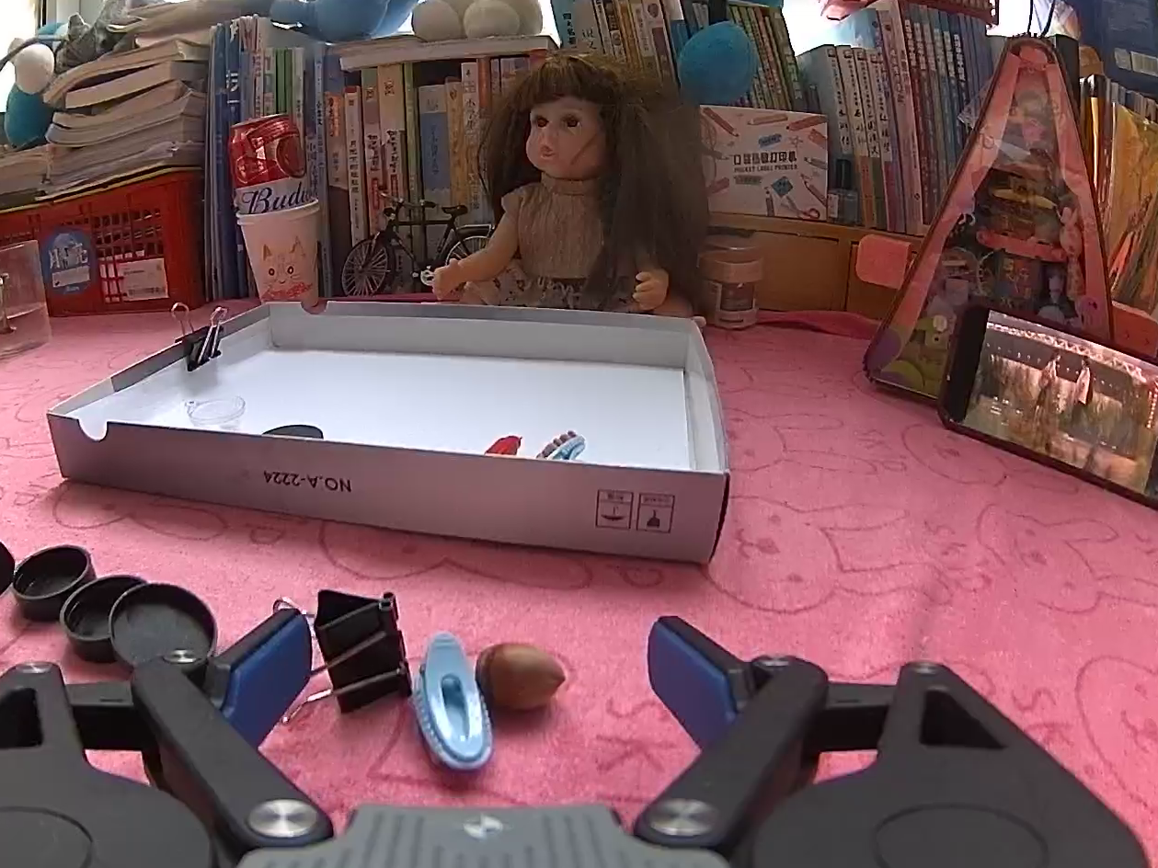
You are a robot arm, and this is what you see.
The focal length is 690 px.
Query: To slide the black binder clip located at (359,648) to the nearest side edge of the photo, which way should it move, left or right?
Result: Left.
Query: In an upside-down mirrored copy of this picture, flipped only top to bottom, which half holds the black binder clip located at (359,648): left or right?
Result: Left.
